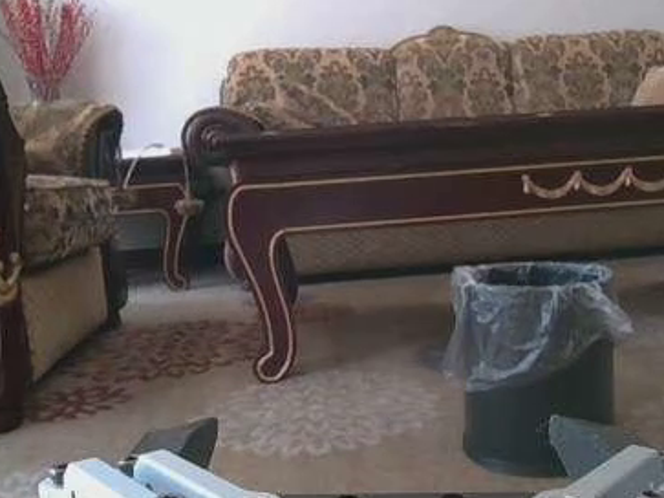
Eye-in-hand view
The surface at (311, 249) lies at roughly 259.9 centimetres from the camera.
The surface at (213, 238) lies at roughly 320.5 centimetres from the camera.
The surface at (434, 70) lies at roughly 317.5 centimetres from the camera.
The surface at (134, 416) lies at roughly 132.5 centimetres from the camera.
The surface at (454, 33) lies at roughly 325.3 centimetres from the camera.
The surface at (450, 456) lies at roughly 103.9 centimetres from the camera.
